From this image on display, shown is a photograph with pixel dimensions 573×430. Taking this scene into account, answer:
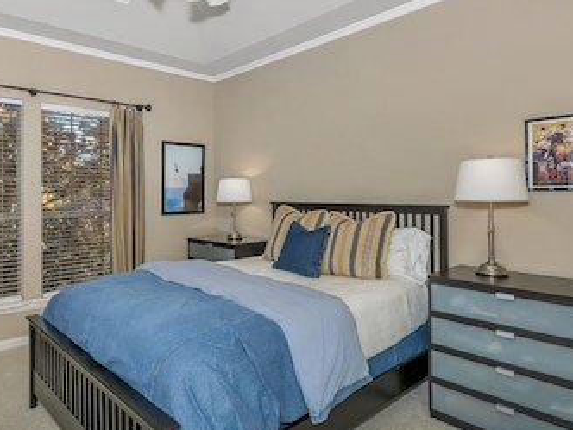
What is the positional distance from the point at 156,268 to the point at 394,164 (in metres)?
2.06

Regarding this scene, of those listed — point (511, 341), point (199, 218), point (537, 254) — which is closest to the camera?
point (511, 341)

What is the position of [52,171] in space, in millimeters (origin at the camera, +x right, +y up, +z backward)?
(-2255, 413, -3945)

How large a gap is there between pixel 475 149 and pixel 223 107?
119 inches

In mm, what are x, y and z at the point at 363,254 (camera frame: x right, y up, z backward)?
(524, -281, -3092)

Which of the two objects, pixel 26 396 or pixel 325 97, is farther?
pixel 325 97

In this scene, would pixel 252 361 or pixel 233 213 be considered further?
pixel 233 213

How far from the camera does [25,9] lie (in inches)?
132

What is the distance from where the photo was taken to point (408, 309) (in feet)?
9.12

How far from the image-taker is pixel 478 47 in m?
3.09

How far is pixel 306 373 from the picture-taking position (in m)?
1.97

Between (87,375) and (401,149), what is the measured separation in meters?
2.76

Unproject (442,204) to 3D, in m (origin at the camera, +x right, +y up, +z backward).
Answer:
(1.15, 0.08, -3.33)

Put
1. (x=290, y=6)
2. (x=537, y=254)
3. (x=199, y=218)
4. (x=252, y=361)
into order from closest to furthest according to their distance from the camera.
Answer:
(x=252, y=361), (x=537, y=254), (x=290, y=6), (x=199, y=218)

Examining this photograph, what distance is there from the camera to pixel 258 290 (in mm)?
2451

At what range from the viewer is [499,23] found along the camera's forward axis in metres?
3.00

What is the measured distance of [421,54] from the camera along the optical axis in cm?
339

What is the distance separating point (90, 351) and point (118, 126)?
110 inches

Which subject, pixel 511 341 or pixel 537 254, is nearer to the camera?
pixel 511 341

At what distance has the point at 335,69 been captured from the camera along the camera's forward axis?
13.0 feet

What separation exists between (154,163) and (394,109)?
8.52ft

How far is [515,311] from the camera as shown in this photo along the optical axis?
2412 millimetres

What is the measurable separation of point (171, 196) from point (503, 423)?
3.72 metres
